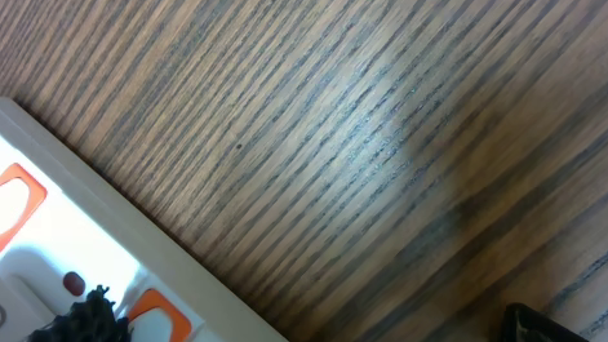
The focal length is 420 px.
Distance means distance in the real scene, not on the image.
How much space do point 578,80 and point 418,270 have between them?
56 millimetres

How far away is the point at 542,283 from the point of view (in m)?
0.094

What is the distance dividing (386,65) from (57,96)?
0.105m

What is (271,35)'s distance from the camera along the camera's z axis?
111mm

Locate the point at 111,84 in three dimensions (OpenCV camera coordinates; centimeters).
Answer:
(-5.9, -2.6, 12.9)

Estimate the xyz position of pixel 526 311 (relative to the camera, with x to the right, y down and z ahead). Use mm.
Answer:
(46, 29, 85)

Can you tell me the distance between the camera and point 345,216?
0.354 feet

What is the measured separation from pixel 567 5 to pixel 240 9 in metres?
0.079

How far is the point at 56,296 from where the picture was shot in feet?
0.352

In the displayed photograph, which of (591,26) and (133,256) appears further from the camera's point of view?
(133,256)

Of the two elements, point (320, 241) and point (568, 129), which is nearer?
point (568, 129)

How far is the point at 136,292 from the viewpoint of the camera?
107 millimetres

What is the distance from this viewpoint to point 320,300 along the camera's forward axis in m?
0.112

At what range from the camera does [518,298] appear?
96 mm

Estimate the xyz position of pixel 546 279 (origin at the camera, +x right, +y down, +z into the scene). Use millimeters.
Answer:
(55, 25, 93)

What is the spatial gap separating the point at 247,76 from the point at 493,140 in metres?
0.065

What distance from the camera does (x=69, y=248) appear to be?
11.0 centimetres

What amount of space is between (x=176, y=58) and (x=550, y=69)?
0.097 m

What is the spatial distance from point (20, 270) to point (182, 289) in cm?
4.3

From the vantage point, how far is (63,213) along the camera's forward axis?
112mm
